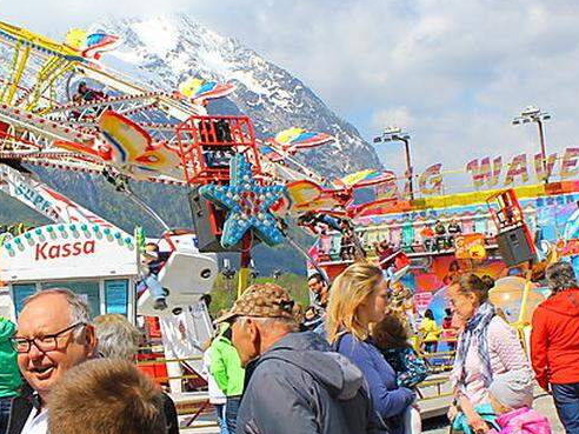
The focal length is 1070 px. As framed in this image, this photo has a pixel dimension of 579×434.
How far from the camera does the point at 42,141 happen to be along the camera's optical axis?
55.0 ft

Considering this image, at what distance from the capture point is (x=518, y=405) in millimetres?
5968

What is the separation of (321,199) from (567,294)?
747 centimetres

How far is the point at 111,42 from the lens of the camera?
61.8ft

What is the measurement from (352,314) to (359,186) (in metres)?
15.5

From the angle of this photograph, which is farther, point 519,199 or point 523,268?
point 519,199

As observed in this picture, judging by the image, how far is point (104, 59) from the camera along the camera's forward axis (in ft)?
63.3

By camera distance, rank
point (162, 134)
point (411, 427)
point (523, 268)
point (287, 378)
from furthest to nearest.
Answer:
point (523, 268) > point (162, 134) > point (411, 427) > point (287, 378)

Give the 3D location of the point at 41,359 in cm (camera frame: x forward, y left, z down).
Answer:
(350, 82, 47)

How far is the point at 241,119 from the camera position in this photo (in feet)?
49.1

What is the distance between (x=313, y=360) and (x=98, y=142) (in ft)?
43.4

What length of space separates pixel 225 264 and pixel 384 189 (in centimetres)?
3409

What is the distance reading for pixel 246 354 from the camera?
3.99m

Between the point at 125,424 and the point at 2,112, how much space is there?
14.7m

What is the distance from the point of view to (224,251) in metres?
13.7

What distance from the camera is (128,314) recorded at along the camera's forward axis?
51.4ft

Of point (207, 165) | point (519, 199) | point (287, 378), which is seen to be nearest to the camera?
point (287, 378)

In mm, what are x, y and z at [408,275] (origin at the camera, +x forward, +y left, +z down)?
(41933, -4607, 2287)

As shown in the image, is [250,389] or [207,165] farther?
[207,165]

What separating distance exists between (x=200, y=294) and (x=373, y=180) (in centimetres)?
1014

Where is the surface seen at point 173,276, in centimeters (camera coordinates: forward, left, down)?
(1356, 148, 77)

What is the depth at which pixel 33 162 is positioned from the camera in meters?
17.2

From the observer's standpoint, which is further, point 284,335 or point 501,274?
point 501,274
